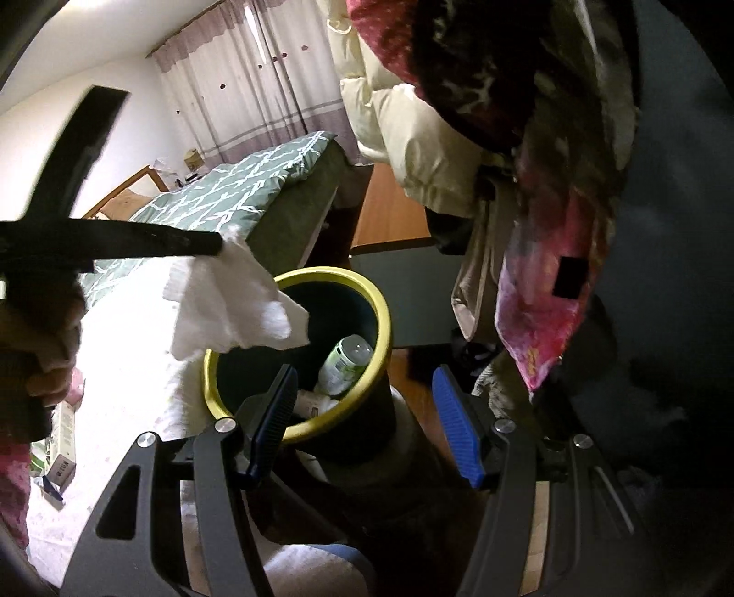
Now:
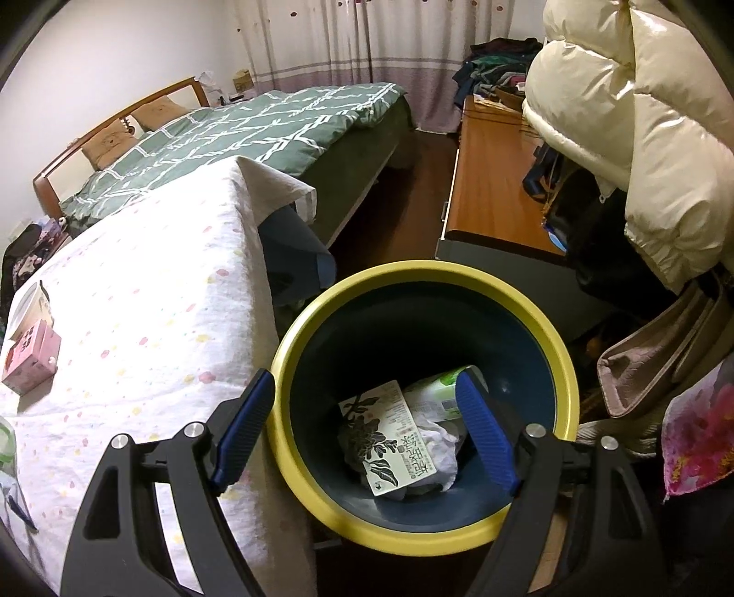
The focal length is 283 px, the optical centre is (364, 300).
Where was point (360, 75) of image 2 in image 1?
[295, 129]
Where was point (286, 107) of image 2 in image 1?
[232, 179]
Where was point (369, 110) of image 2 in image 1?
[300, 164]
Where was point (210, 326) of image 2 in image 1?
[168, 332]
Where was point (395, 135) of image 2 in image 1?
[333, 178]
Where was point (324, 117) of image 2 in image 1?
[259, 183]
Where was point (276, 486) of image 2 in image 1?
[203, 410]
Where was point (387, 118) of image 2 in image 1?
[320, 165]
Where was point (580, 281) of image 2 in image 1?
[438, 248]
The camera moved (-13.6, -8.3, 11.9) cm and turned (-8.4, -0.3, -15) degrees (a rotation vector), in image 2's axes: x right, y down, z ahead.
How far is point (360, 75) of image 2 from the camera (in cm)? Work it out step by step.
Same point in image 1: (295, 129)
Lens distortion: too large to triangulate
Depth by eye ≈ 209.0 cm
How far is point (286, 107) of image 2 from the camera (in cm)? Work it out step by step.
Same point in image 1: (232, 179)
Lens distortion: too large to triangulate
Depth by eye ≈ 133.2 cm
